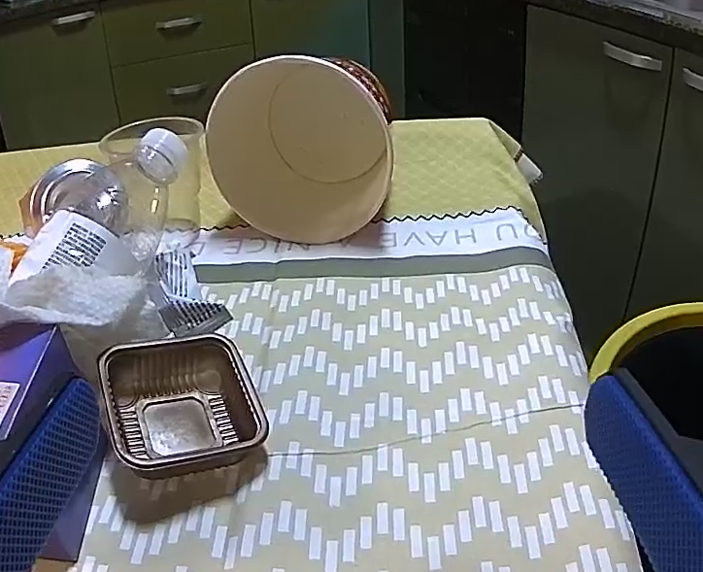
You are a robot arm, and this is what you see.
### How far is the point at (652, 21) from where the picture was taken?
about 30.9 in

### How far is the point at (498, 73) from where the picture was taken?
about 49.6 in

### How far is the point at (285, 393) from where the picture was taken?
about 12.1 in

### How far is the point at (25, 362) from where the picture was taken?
about 8.6 in

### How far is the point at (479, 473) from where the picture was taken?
about 10.2 in

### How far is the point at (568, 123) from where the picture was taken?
about 42.4 in

